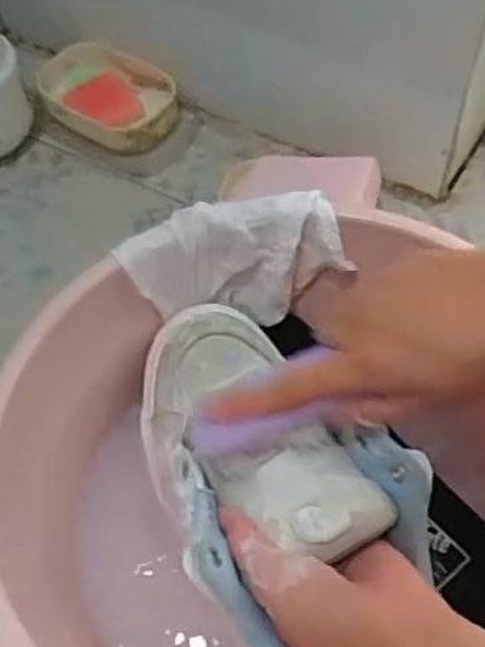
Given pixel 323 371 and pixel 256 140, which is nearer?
pixel 323 371

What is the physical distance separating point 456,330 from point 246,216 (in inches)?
6.65

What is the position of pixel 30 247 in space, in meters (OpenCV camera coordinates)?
(-0.167, -0.058, 0.601)

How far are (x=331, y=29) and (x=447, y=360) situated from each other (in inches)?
13.07

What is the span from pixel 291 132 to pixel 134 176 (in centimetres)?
14.0

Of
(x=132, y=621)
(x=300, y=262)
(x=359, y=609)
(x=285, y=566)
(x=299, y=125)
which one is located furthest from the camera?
(x=299, y=125)

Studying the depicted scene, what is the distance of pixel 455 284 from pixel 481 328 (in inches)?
0.92

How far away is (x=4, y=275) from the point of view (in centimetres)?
58.4

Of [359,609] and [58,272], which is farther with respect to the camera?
[58,272]

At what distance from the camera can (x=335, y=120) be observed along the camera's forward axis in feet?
2.077

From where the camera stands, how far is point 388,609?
29.0cm

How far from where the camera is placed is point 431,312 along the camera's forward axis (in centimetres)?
31.2

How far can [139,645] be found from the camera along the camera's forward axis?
38.8 cm

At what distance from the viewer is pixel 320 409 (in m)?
0.349

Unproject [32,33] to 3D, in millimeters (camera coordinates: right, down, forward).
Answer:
(-201, -275, 755)

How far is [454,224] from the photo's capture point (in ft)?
2.004

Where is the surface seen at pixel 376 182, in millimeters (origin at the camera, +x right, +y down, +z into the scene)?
(105, -108, 586)

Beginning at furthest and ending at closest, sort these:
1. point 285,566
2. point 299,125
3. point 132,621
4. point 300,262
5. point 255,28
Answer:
point 299,125, point 255,28, point 300,262, point 132,621, point 285,566

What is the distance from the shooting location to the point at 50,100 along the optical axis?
66.5 cm

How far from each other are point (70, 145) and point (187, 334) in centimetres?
31.6

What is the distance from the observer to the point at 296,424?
1.157 ft

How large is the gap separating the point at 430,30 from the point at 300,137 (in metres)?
0.156

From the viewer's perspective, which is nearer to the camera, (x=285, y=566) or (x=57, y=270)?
(x=285, y=566)
